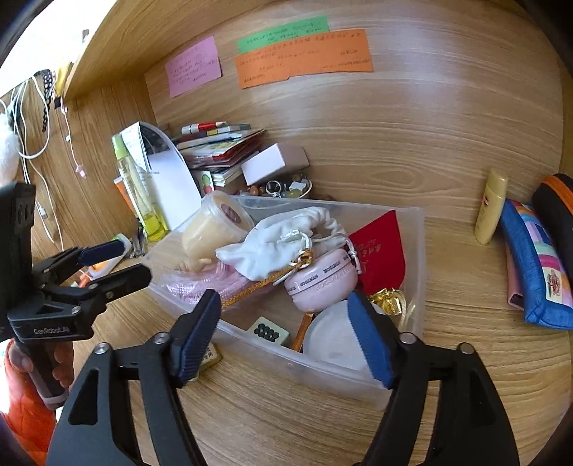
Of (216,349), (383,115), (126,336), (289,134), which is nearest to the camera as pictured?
(216,349)

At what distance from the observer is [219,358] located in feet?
0.586

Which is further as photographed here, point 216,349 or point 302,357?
point 216,349

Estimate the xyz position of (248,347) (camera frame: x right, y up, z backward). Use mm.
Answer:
(-25, -77, -141)

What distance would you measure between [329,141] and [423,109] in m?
0.146

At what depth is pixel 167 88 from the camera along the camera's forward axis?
344 mm

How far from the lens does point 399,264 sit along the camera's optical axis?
0.523 feet

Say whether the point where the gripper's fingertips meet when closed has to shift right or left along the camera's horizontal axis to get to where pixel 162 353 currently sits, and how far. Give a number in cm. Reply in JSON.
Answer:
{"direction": "left", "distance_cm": 4.4}

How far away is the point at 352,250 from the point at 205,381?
18.2 cm

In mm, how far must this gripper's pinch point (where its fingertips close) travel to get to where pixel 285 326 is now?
83

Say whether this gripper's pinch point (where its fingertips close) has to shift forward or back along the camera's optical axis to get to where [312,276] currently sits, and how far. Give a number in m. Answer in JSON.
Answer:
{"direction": "forward", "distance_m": 0.035}

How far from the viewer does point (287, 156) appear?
280mm

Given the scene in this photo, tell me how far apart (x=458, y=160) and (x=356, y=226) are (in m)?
0.186

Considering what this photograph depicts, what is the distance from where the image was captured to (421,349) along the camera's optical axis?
2.54 inches

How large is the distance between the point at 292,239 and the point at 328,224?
4.2cm

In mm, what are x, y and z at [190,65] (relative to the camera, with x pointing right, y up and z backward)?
(-174, 325, -294)

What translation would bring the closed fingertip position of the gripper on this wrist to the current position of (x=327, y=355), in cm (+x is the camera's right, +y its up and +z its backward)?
(2.9, -4.3, -0.5)

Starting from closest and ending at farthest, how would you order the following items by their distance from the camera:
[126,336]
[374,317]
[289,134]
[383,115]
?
[374,317]
[126,336]
[383,115]
[289,134]

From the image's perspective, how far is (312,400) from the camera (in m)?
0.139

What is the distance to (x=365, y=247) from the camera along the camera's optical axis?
0.191m

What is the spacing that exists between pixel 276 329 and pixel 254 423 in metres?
0.086

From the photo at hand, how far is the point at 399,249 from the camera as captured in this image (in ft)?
0.528

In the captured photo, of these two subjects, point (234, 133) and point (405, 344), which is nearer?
point (405, 344)

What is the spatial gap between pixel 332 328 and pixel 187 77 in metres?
0.465

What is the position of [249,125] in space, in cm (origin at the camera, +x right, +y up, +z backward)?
(-5.6, 18.9, -33.5)

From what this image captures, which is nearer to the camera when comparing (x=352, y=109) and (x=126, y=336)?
(x=126, y=336)

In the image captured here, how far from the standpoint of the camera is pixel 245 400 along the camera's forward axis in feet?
0.480
